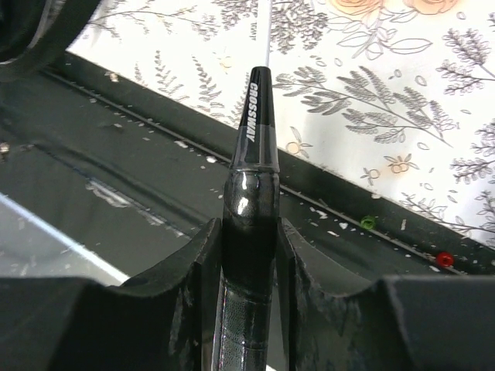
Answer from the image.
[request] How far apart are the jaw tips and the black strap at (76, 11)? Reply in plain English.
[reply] The black strap at (76, 11) is located 21.5 centimeters from the end effector's fingertips.
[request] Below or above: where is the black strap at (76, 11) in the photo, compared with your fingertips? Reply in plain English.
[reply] The black strap at (76, 11) appears above the fingertips in the photo.
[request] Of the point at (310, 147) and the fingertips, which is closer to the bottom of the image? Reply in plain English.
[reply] The fingertips are nearer the bottom of the image than the point at (310, 147).
